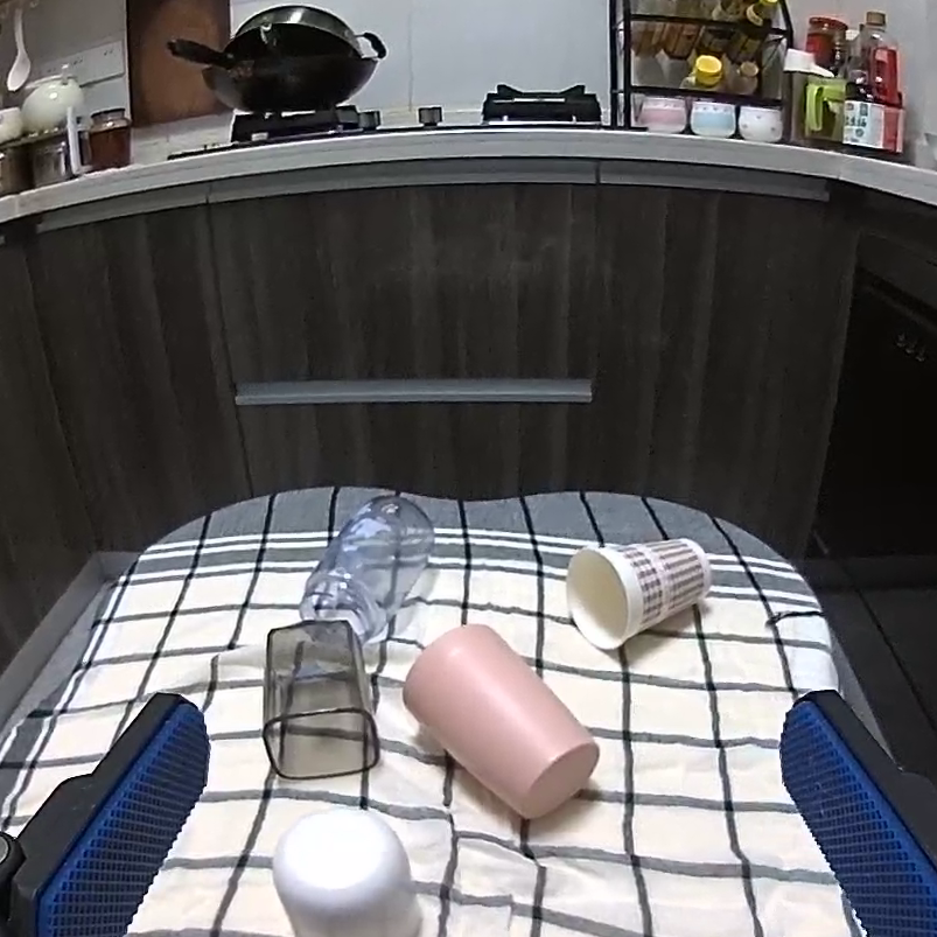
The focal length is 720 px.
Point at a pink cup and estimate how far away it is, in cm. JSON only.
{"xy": [473, 692], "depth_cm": 39.2}
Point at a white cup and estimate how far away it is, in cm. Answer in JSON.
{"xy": [622, 592], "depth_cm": 47.7}
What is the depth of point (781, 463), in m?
1.166
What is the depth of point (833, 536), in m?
1.097
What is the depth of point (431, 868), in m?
0.348
